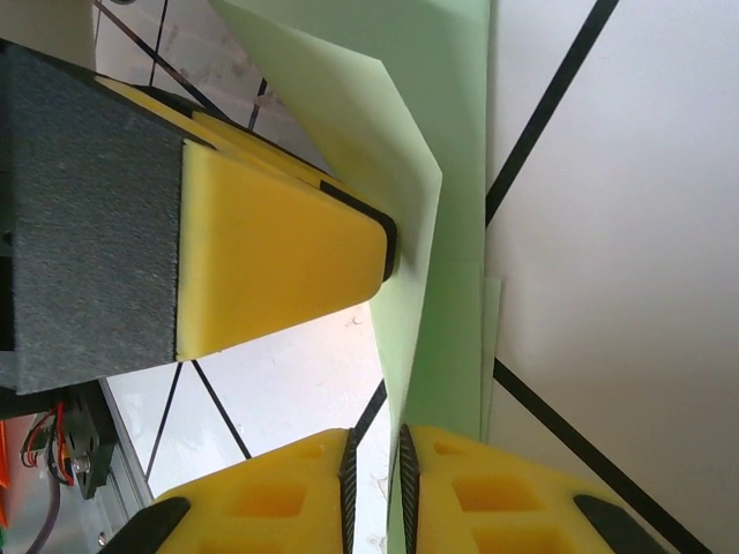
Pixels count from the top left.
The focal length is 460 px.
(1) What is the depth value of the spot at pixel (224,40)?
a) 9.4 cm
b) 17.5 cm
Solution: b
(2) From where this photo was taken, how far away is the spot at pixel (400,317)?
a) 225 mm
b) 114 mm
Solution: b
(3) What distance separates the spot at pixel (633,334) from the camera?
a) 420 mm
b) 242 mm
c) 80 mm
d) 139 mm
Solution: c
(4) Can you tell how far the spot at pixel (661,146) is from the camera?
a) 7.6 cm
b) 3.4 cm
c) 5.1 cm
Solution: a
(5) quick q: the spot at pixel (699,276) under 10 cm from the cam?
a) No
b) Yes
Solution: b
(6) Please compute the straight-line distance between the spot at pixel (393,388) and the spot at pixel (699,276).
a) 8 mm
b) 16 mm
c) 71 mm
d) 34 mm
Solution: c
